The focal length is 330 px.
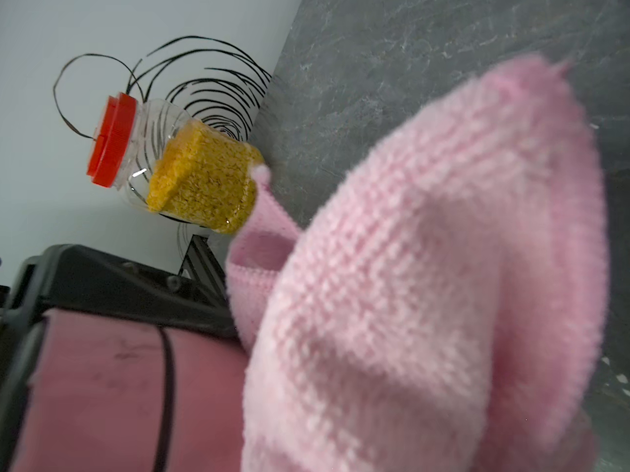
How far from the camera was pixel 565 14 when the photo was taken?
215mm

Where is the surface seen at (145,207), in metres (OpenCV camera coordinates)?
(-0.225, -0.035, 0.453)

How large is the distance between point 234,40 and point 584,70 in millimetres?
542

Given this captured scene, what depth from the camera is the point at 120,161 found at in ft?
1.277

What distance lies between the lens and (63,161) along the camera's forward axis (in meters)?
0.536

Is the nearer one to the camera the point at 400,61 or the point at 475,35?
the point at 475,35

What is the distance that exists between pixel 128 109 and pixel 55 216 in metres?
0.286

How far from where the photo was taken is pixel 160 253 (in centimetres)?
66.1

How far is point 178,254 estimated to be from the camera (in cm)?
67.9

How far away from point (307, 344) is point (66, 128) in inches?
24.76

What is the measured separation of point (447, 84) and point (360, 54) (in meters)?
0.146

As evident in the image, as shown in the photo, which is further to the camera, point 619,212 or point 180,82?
point 180,82

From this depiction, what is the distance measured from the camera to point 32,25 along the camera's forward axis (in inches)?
18.46

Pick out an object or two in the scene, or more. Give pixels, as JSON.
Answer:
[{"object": "cloth", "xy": [421, 305]}]

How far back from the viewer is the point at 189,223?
66.4cm

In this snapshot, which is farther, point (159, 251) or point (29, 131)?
point (159, 251)

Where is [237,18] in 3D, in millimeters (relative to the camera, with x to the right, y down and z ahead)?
(-131, -347, 578)

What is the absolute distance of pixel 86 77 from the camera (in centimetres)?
51.5
